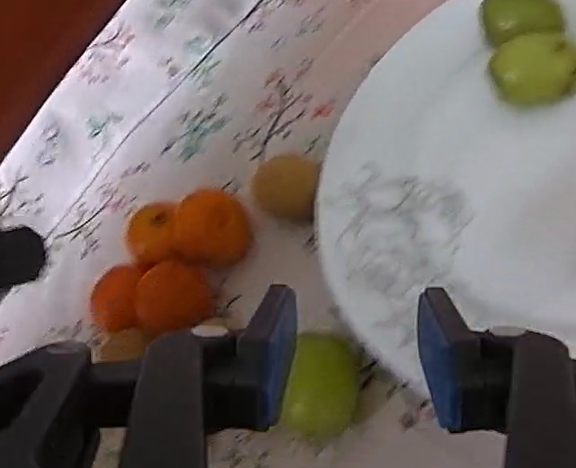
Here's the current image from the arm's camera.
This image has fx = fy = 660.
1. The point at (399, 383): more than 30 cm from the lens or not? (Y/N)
N
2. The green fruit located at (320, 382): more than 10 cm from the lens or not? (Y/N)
Y
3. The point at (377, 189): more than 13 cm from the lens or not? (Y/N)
Y
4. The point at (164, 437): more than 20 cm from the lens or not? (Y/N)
N
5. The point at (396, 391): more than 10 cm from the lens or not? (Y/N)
Y
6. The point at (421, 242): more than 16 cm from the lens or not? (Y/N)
Y
